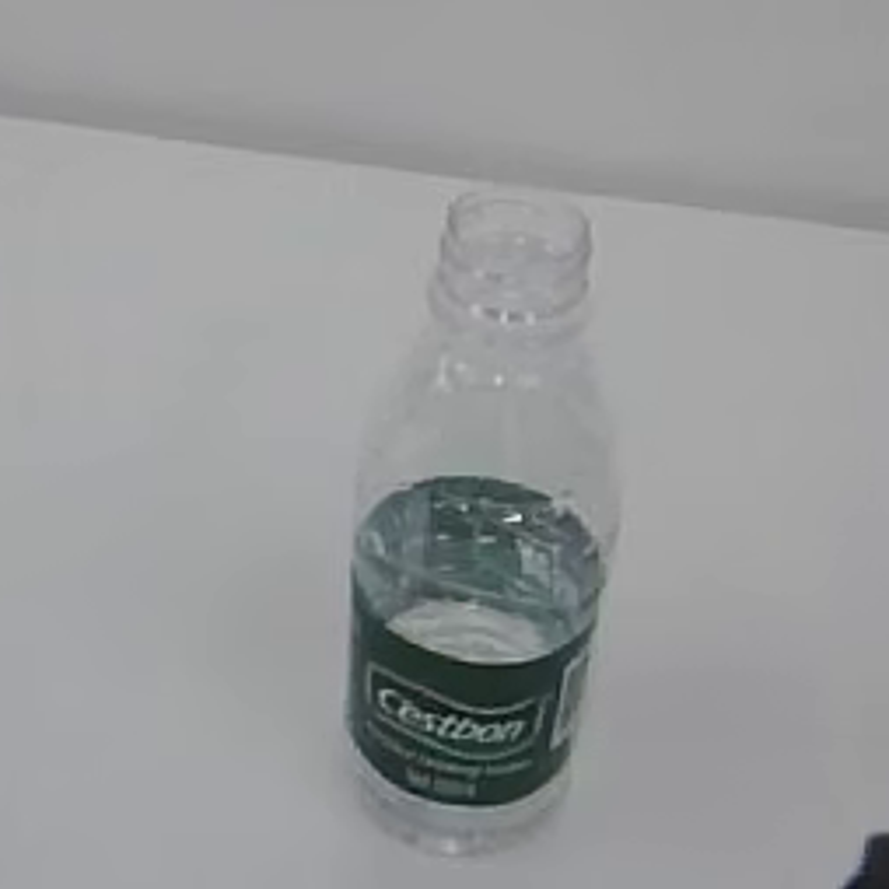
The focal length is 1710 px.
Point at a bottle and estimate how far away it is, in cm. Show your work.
Pixel: (488, 470)
Endpoints: (359, 516), (614, 532)
Span in the image = sqrt((614 - 359)^2 + (532 - 516)^2) = 256 px
Actual span: about 5.6 cm
Depth = focal length * actual span / span in the image = 1710 * 5.6 / 256 = 37.4 cm
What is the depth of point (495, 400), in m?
0.345
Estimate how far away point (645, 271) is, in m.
0.611
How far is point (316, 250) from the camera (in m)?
0.614
